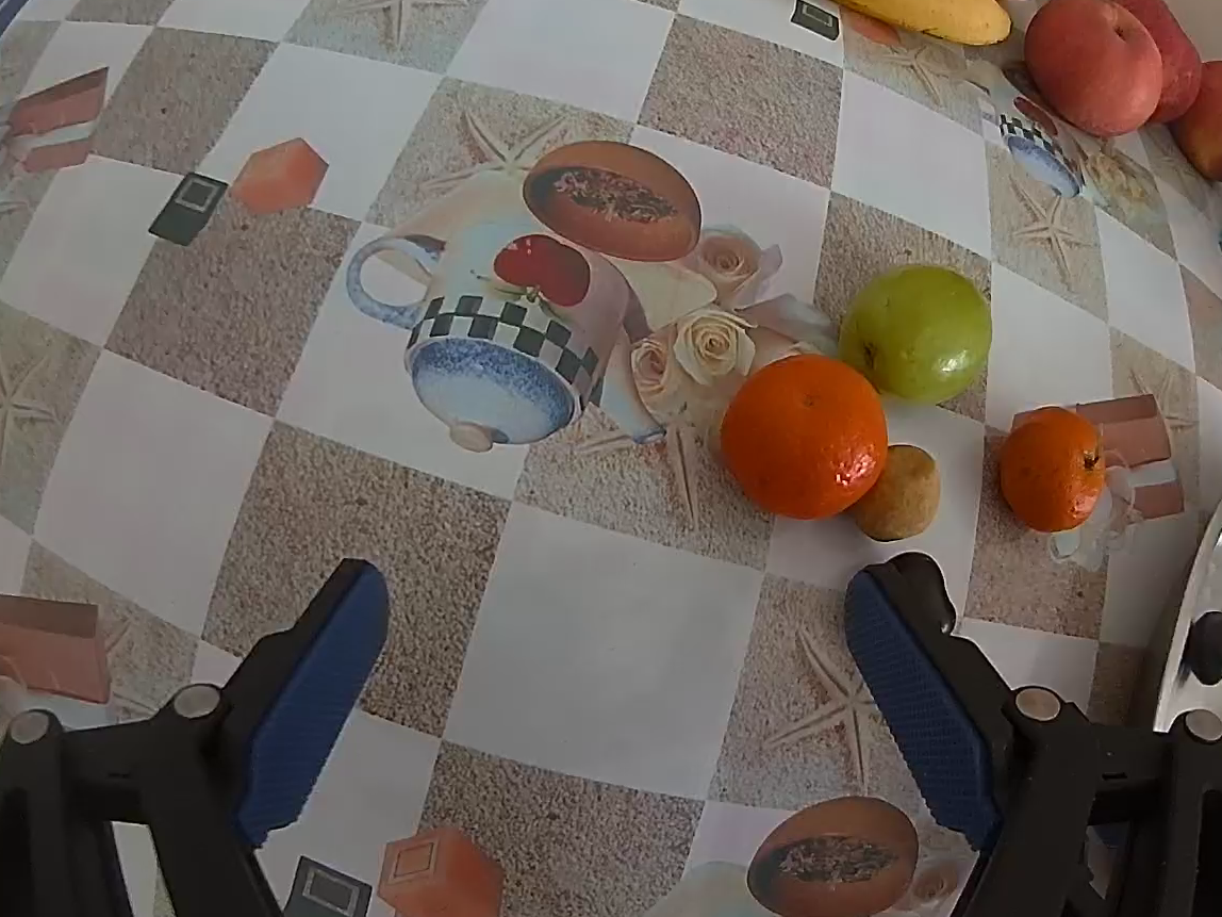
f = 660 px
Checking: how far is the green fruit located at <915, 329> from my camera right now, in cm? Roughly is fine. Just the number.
15
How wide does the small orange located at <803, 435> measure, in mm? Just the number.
39
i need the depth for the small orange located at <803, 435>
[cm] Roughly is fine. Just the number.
14
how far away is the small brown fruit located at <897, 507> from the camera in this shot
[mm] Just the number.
150
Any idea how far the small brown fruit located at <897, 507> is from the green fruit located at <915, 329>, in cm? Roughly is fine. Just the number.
4
